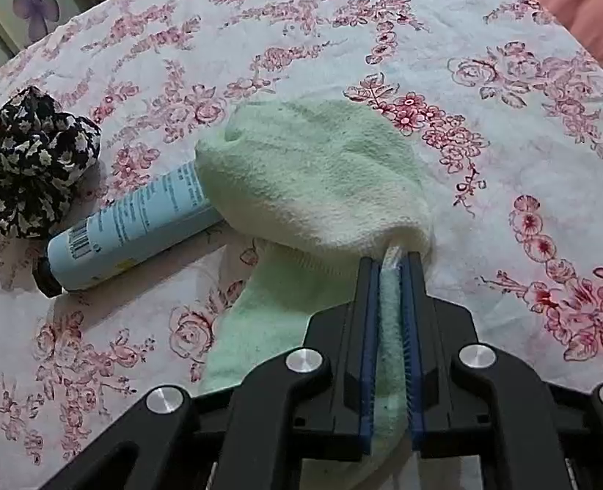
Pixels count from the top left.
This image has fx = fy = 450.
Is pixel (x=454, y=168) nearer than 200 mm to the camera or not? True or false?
True
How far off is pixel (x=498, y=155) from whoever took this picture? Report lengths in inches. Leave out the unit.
5
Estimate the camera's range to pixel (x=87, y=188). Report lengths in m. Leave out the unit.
0.21
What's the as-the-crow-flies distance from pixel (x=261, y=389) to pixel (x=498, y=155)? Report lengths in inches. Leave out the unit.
4
